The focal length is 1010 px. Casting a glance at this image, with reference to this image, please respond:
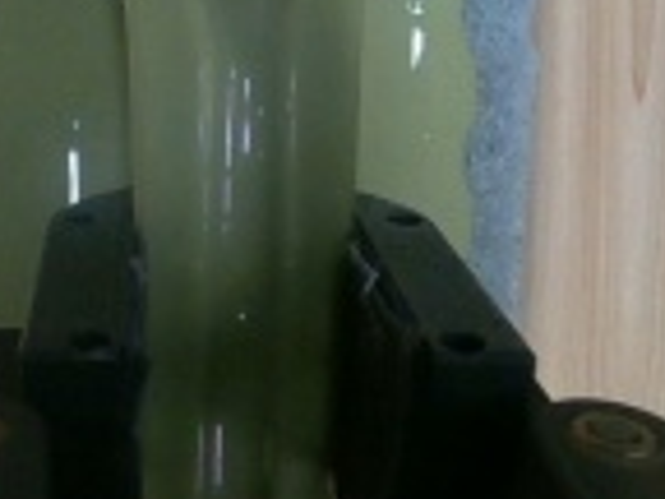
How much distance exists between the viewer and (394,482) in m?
0.082

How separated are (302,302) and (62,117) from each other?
0.094 feet

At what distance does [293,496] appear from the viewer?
0.093 meters

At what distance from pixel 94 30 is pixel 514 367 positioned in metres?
0.048

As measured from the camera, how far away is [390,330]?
8.3 cm

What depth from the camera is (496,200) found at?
13.6 centimetres

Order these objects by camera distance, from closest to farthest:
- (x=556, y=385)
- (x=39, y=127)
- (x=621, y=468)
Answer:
(x=621, y=468) < (x=39, y=127) < (x=556, y=385)

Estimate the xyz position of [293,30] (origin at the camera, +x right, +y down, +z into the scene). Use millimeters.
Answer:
(-4, -20, 91)

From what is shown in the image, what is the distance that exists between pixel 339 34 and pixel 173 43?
15 millimetres

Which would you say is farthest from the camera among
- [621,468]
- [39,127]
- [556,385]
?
[556,385]

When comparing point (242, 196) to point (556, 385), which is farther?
point (556, 385)

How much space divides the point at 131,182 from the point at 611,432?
0.153 ft

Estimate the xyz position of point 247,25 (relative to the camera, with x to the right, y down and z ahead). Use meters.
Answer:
(-0.008, -0.020, 0.090)

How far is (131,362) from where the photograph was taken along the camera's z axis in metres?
0.074

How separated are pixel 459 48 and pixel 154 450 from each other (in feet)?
0.177

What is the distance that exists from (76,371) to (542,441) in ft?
0.112

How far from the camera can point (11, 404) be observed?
7.3cm

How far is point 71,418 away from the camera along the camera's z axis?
0.073 meters

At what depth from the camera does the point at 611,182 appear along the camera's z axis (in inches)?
10.18

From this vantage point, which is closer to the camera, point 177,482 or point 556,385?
point 177,482

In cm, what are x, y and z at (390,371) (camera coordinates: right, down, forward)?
(0.4, 1.0, 8.3)

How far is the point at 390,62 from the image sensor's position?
10.4 centimetres
